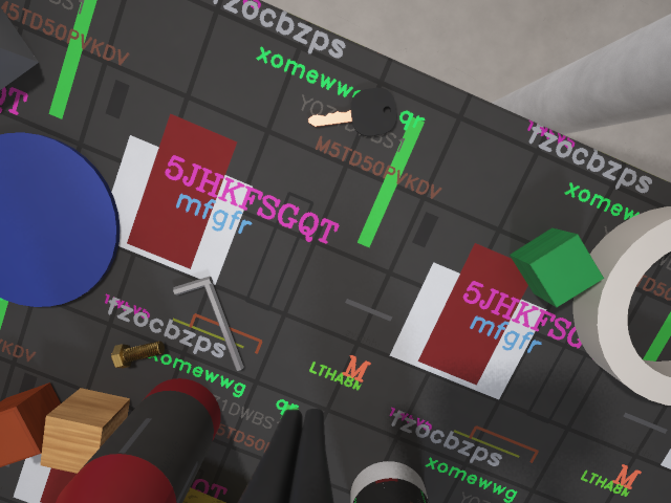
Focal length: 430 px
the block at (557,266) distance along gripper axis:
10.9 cm
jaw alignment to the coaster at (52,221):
15.1 cm to the left, then 4.3 cm up
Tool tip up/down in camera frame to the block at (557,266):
up
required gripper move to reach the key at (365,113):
2.3 cm to the right, then 10.0 cm up, then 13.2 cm forward
